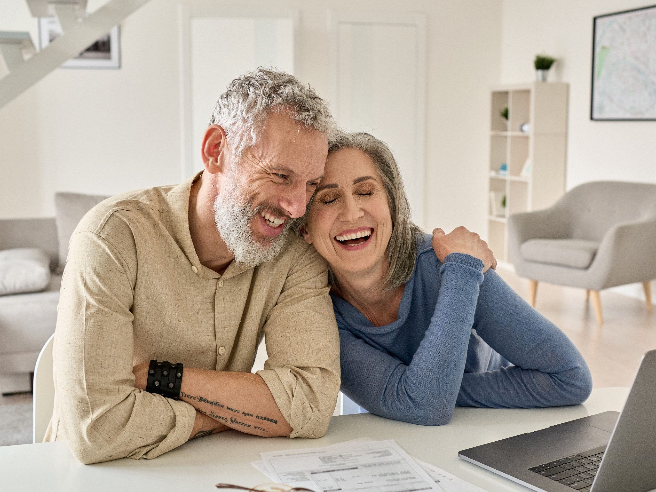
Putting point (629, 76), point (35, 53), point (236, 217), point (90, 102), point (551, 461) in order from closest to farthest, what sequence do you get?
point (551, 461) → point (236, 217) → point (35, 53) → point (629, 76) → point (90, 102)

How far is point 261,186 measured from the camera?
1.44 meters

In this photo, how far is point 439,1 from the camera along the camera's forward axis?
289 inches

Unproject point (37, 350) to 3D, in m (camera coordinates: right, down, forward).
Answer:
(-1.35, 0.49, 3.49)

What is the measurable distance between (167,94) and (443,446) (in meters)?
6.06

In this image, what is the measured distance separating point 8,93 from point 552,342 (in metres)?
3.89

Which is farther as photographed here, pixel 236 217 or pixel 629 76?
pixel 629 76

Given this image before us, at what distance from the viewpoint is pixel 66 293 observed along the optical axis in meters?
1.32

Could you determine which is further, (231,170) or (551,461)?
(231,170)

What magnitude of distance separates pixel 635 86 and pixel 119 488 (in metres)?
5.39

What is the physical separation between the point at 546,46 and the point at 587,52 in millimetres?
635

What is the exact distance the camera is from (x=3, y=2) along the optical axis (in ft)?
20.8

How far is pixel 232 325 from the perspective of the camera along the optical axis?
1.49m

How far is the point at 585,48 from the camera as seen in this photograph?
6.11 m

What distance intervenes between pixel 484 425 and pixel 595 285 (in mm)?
3803

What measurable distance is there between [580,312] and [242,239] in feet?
13.9

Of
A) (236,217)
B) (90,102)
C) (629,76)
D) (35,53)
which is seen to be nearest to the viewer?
(236,217)

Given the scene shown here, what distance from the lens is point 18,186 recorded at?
261 inches

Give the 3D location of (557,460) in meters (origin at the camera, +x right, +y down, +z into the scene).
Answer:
(0.37, 0.35, 1.18)

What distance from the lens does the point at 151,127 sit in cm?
683

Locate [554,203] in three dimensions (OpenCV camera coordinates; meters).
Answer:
(1.94, -0.37, 6.27)

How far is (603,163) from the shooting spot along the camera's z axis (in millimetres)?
5978

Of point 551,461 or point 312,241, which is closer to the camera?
point 551,461
